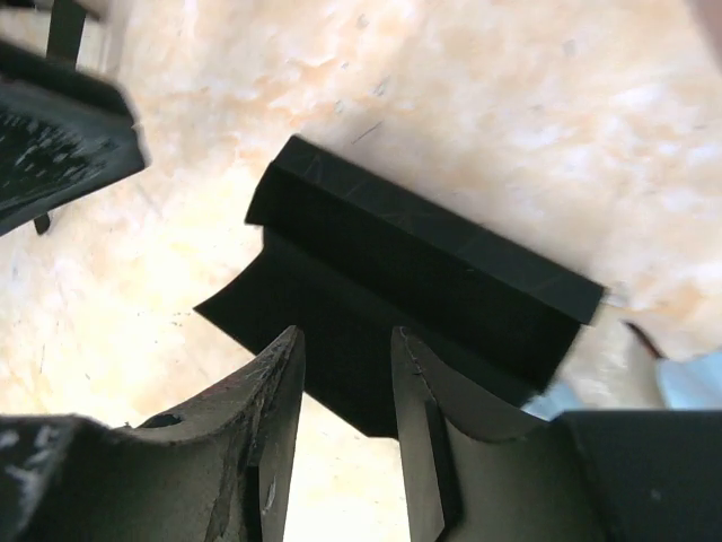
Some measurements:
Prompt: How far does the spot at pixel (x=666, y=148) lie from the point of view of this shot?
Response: 195 mm.

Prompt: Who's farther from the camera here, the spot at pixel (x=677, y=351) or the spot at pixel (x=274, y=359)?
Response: The spot at pixel (x=677, y=351).

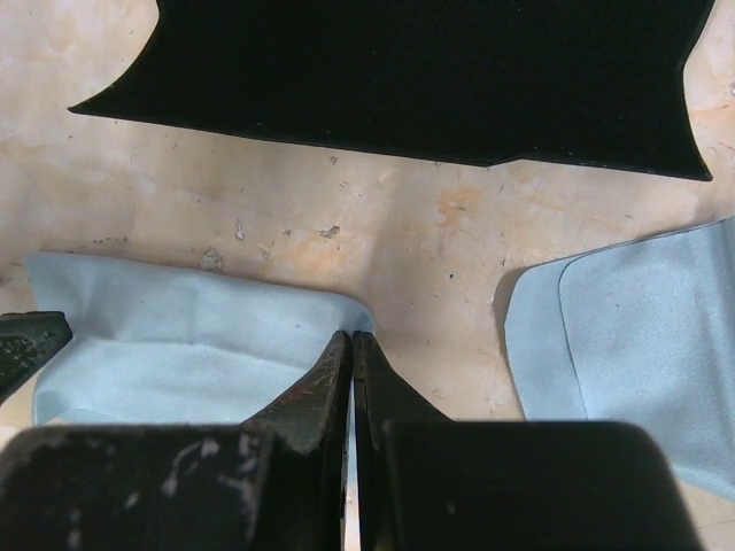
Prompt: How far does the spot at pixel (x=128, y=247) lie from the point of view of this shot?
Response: 159 mm.

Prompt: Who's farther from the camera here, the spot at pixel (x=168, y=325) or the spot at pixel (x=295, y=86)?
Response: The spot at pixel (x=168, y=325).

